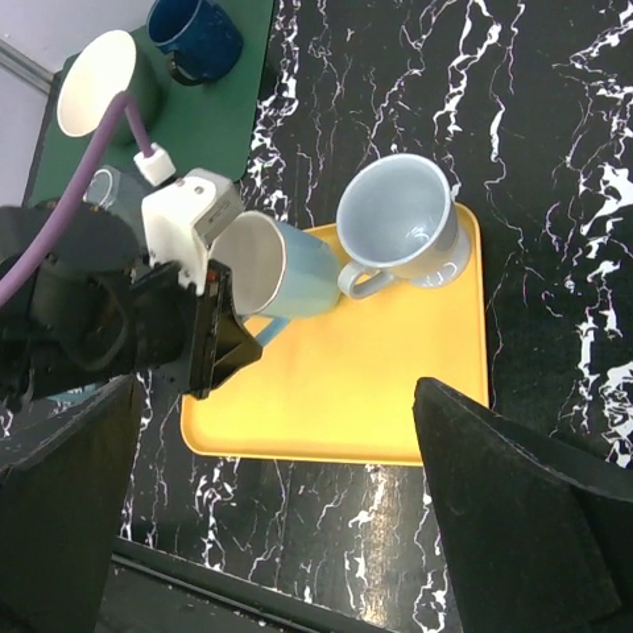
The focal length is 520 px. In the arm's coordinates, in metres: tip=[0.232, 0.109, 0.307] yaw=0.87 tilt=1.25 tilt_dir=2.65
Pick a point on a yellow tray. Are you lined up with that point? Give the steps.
Yellow tray: at (327, 396)
Spot straight below the gripper: (495, 449)
Gap right in the image ≈ -0.137 m
Gap up in the image ≈ 0.054 m
Image right, in the arm's axes = (cos(yaw), sin(yaw)) = (cos(0.87), sin(0.87)) = (0.645, 0.764)
Image up, in the arm's axes = (-sin(yaw), cos(yaw)) = (-0.764, 0.645)
Move = gap right × image right + gap up × image up = -0.137 × (0.645, 0.764) + 0.054 × (-0.764, 0.645) = (-0.130, -0.070) m
Goal = tip + move = (0.232, 0.109) + (-0.130, -0.070) = (0.102, 0.039) m
Length of the move = √((-0.130)² + (-0.070)²) = 0.148 m
Lined up (within 0.02 m)? 0.148 ≥ 0.02, so no
